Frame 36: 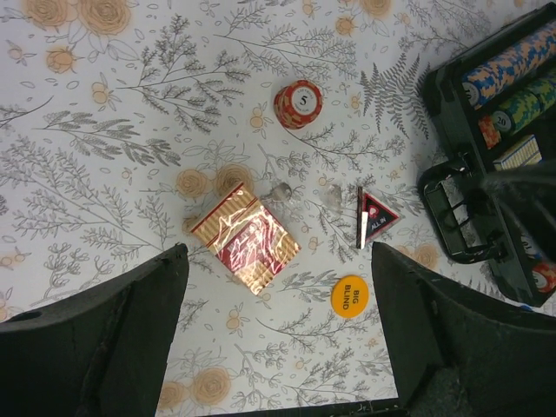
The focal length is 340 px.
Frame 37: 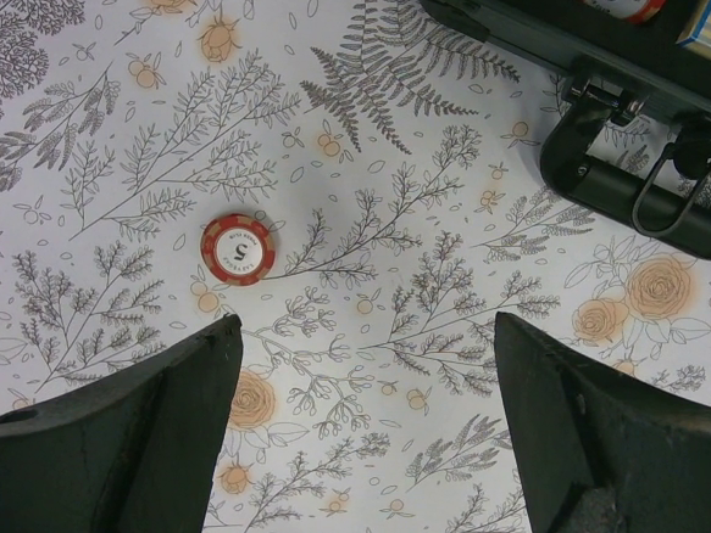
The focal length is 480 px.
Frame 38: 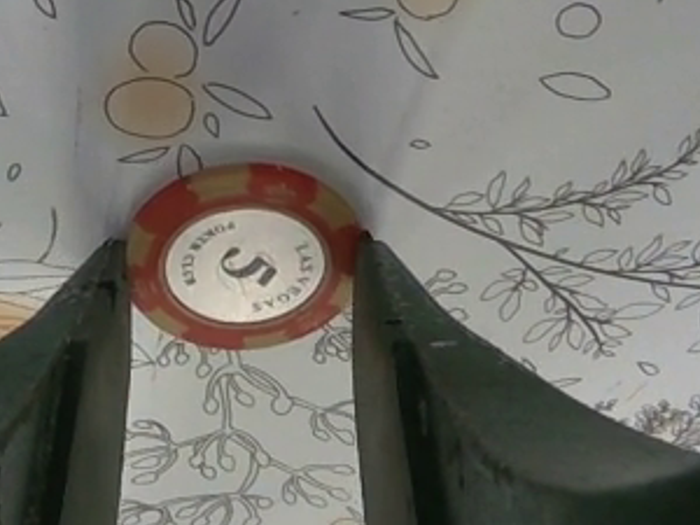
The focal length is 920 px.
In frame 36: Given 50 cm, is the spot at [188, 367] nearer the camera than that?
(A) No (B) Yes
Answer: B
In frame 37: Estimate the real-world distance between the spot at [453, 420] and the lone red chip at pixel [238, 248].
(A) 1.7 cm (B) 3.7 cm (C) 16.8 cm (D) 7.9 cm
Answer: C
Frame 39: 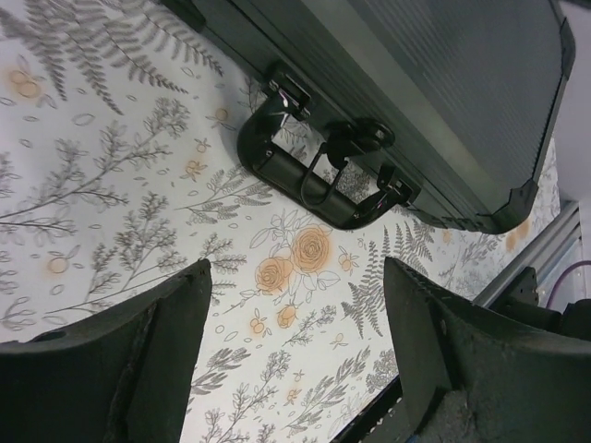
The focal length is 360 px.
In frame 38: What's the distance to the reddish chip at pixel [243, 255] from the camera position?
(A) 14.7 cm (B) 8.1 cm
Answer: A
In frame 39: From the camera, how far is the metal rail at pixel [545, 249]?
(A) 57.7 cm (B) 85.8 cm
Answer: A
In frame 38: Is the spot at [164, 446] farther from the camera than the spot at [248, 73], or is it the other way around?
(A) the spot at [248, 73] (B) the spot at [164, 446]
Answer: B
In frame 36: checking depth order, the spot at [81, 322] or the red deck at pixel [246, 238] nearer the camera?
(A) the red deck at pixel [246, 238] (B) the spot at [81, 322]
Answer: B
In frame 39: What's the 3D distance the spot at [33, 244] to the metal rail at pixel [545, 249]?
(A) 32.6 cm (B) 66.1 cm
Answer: B
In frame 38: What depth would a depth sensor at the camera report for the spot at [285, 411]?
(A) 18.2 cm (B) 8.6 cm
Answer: A
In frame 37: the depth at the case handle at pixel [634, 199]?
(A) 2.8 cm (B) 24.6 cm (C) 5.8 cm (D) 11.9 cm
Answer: B
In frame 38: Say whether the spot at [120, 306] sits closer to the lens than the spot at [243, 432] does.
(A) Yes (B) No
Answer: A
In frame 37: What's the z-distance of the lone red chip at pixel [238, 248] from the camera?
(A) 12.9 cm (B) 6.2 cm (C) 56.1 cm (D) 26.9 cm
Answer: D
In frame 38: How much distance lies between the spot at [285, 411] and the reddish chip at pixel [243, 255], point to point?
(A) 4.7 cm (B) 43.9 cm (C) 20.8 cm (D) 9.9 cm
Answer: A
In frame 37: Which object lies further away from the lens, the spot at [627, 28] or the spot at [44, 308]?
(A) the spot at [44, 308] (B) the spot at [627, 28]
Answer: A
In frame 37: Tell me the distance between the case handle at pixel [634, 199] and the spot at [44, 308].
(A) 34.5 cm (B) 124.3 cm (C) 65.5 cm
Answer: A
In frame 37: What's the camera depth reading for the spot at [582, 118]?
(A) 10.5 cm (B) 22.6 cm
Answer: B
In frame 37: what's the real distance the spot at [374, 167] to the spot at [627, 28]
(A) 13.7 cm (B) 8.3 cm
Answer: A
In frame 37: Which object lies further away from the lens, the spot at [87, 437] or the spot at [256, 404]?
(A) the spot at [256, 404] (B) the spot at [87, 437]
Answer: A
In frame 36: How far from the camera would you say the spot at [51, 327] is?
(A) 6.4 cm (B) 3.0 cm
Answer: A
